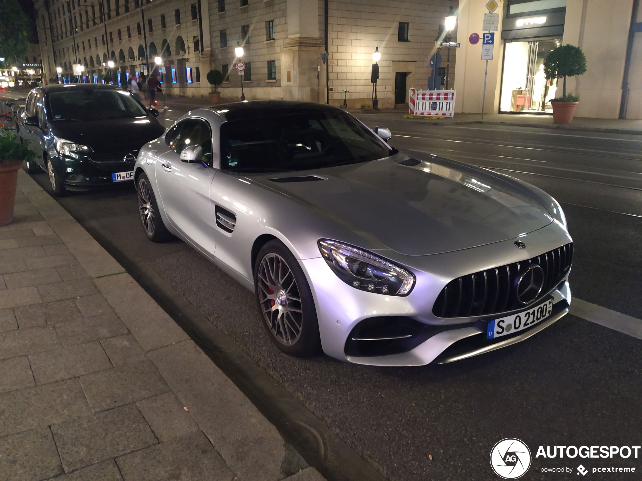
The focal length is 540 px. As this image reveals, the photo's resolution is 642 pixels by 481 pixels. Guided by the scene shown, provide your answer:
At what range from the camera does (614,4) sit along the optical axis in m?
21.3

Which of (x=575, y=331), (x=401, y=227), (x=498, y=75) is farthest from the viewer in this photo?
(x=498, y=75)

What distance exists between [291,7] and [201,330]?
114 feet

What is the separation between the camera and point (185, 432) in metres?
2.62

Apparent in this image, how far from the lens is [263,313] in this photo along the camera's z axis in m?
3.60

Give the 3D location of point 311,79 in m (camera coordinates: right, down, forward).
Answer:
(-0.62, -10.55, 35.16)

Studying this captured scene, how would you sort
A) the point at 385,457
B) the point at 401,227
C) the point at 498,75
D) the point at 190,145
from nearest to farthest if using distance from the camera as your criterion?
the point at 385,457 → the point at 401,227 → the point at 190,145 → the point at 498,75

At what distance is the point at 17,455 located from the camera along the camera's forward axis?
2441 millimetres

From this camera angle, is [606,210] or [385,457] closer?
[385,457]

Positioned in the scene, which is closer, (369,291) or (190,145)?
(369,291)

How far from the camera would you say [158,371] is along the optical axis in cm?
318

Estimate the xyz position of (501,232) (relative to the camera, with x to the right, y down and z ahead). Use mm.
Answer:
(1034, -43, 3076)

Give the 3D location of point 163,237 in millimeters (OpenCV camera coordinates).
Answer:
(-1671, -27, 5695)

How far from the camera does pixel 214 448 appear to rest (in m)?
2.51

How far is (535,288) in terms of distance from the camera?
304 cm

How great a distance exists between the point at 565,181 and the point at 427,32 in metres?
35.9

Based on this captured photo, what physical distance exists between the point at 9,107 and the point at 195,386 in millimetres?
17927

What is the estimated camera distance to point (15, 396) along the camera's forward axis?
2926 mm

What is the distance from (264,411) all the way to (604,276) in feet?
10.5

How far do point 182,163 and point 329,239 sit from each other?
227 centimetres

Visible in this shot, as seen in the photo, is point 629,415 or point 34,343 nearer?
point 629,415

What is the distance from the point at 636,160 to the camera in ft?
37.1

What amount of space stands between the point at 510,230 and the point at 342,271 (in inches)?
41.6
